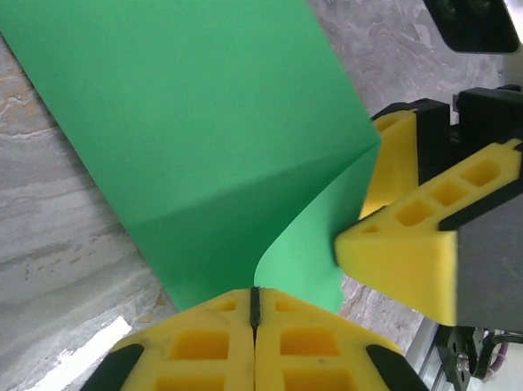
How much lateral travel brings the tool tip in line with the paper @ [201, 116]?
1.7 cm left
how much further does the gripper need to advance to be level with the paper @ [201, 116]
4.0 cm
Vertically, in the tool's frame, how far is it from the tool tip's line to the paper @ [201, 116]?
4.2 cm up
